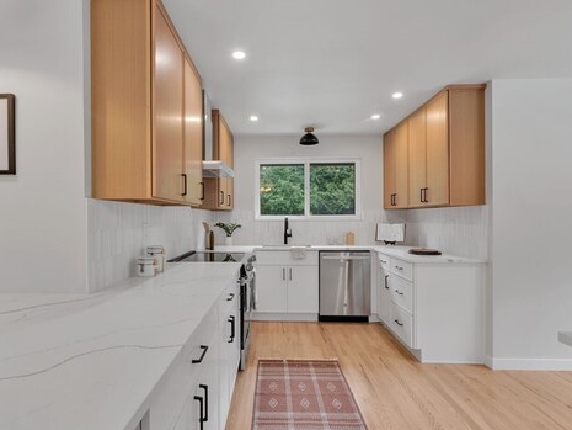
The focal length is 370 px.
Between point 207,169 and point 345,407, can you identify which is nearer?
point 345,407

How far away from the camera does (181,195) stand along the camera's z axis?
7.73 feet

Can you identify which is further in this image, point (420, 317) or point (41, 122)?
point (420, 317)

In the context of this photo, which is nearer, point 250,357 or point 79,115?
point 79,115

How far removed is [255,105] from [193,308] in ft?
8.79

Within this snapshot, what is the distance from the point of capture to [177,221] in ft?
11.1

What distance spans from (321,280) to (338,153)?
1.76 metres

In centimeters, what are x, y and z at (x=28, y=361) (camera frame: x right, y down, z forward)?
(-65, 37, 89)

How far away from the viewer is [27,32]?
5.58 ft

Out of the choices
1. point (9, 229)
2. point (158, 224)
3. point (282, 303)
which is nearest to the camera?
point (9, 229)

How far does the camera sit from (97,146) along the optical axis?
5.92 feet

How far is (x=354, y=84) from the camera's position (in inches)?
126

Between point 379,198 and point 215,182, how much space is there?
237 cm

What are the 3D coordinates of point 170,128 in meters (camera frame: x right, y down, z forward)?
(-0.67, -0.49, 2.11)

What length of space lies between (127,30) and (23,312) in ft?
4.48

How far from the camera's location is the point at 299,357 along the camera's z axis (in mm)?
3340

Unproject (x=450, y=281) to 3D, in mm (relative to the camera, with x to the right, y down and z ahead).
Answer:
(1408, 577, 3319)

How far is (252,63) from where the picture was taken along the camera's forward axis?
2.71 metres

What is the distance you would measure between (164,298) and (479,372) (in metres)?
2.73

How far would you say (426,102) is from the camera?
12.4 feet

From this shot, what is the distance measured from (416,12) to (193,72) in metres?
1.50

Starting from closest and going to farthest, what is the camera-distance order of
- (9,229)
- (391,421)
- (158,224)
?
(9,229)
(391,421)
(158,224)

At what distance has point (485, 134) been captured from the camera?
3329mm
